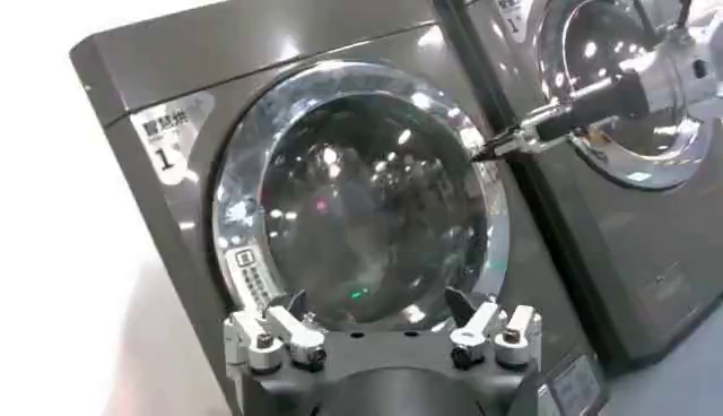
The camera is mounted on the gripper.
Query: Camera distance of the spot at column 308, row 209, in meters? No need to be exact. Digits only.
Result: 0.67
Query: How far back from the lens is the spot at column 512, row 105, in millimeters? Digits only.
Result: 819
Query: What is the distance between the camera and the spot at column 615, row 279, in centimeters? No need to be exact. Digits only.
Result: 83
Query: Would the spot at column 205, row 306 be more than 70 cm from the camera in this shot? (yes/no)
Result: No.
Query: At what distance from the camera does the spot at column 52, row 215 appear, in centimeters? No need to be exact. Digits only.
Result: 111
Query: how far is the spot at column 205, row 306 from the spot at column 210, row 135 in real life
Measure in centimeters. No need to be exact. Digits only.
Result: 27
